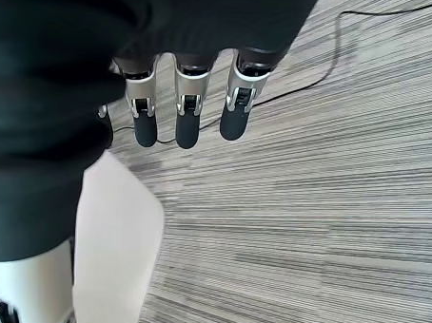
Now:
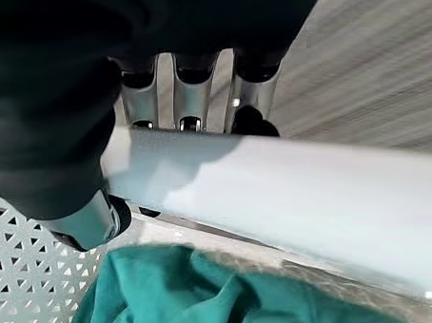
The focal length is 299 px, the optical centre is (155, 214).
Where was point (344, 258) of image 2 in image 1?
moved
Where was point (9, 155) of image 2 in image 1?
on the gripper
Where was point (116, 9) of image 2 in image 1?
on the gripper
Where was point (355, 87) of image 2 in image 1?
[358, 141]
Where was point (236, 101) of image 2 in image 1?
moved
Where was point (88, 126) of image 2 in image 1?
on the gripper
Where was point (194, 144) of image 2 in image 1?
moved
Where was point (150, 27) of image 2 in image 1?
on the gripper
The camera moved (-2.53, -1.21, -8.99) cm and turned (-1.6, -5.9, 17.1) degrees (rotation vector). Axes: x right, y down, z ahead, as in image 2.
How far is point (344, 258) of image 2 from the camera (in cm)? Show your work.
Same point in image 1: it moved, so can't triangulate
Depth by eye ≈ 7.3 cm
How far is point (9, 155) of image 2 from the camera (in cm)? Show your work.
Same point in image 1: it moves with the camera, so can't triangulate
Depth by eye ≈ 5.7 cm
